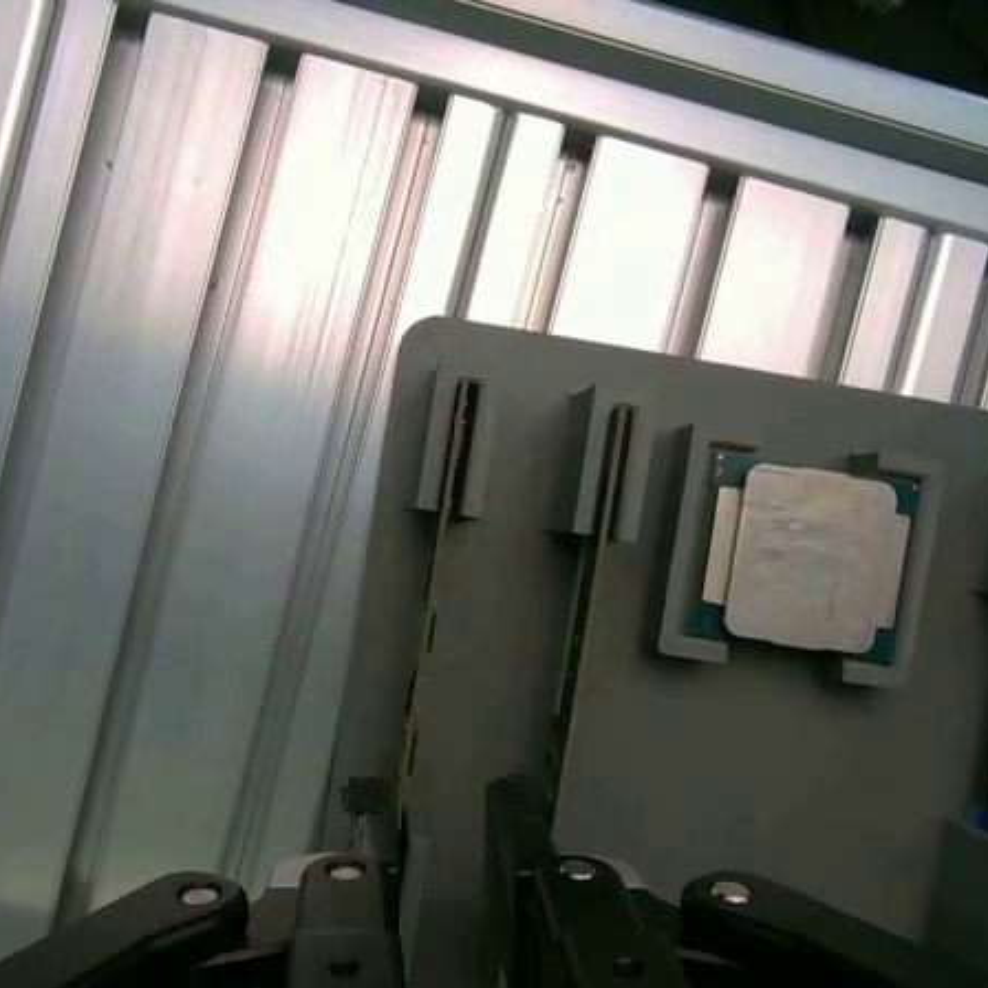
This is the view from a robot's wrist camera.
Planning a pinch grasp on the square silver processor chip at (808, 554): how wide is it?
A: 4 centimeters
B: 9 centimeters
A
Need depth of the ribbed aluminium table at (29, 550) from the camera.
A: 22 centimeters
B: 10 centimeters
A
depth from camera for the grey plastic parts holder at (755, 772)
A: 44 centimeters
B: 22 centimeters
B
